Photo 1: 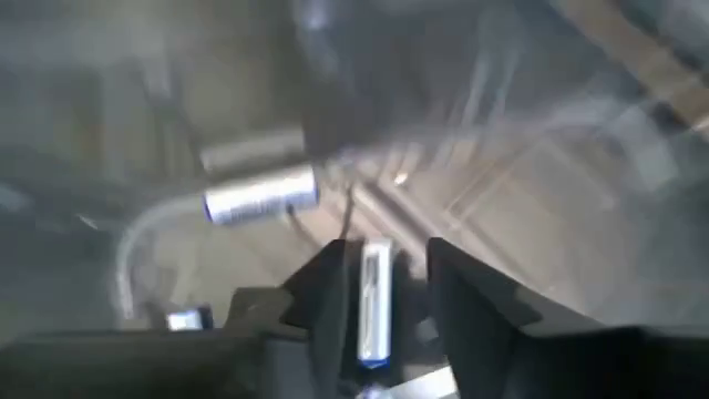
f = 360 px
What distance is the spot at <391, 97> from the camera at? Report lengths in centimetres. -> around 15.4 cm
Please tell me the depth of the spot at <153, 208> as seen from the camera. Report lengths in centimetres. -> around 14.2 cm
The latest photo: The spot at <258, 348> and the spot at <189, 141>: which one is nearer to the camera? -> the spot at <258, 348>
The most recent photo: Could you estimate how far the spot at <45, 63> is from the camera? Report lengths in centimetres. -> around 15.6 cm
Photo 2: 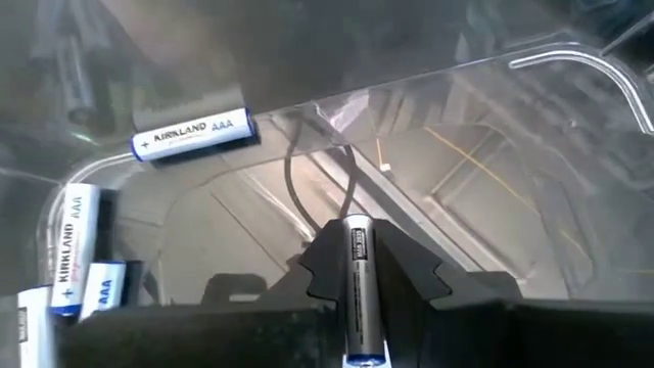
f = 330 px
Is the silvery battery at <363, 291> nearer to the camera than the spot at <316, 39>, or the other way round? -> the silvery battery at <363, 291>
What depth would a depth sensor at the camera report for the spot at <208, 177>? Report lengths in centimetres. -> around 13.0 cm
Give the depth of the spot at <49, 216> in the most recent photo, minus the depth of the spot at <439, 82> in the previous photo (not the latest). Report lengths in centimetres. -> -2.7 cm
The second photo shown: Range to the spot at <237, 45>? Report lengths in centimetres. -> around 13.7 cm
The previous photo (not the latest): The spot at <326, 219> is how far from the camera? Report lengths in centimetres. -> around 13.9 cm
